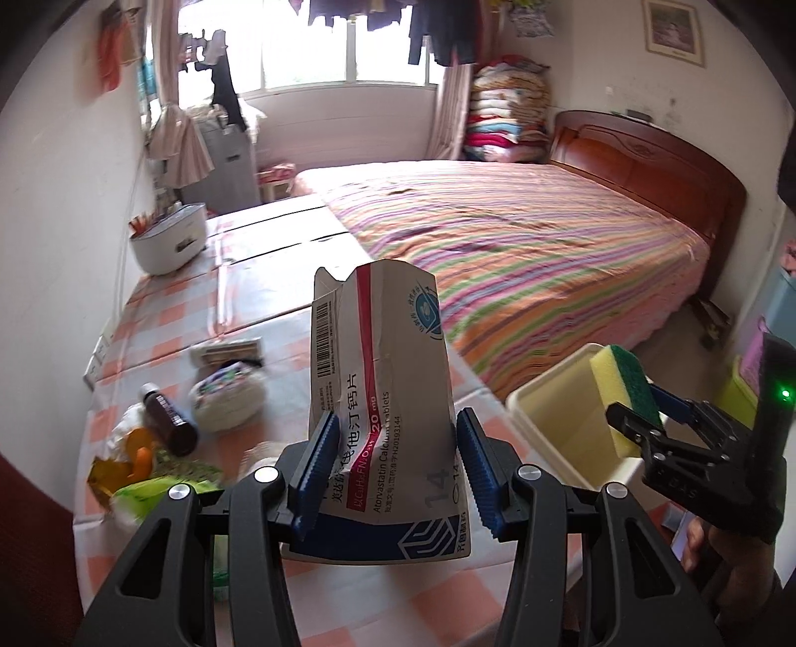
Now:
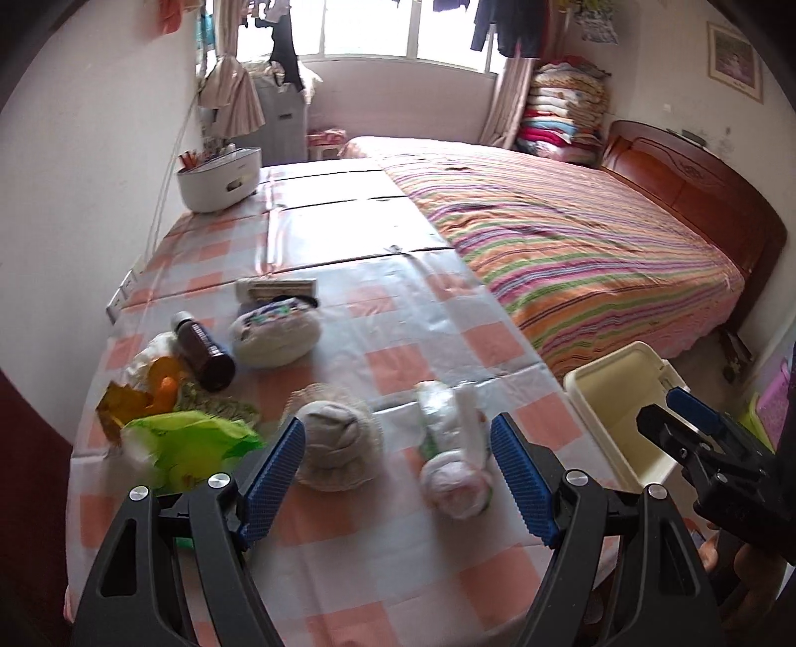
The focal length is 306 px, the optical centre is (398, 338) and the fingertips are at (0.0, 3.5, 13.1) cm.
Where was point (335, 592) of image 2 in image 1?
[303, 621]
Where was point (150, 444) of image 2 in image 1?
[135, 509]
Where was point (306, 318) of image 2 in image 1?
[250, 381]
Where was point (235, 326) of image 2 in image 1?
[191, 395]
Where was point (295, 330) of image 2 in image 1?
[241, 394]
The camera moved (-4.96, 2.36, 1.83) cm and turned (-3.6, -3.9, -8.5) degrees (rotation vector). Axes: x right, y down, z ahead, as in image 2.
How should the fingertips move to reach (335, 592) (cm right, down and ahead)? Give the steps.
Same point in image 1: (303, 621)
Lens distortion: too large to triangulate
Depth ~ 15.3 cm
Right of the camera ~ -4.3 cm
Down from the camera ~ 17.4 cm
Offset = (right, down, depth) - fingertips = (-4.3, 17.4, 15.3) - (0.0, 3.5, 13.1) = (-4.3, 13.9, 2.2) cm
Is that point where the fingertips would close? no
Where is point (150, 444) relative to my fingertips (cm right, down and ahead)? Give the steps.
Same point in image 1: (135, 509)
Lens distortion: too large to triangulate
Depth ~ 16.7 cm
Right of the camera ~ -19.1 cm
Down from the camera ~ 8.2 cm
Offset = (right, down, depth) - fingertips = (-19.1, 8.2, 16.7) - (0.0, 3.5, 13.1) = (-19.1, 4.7, 3.6) cm
Is that point where the fingertips would close? no
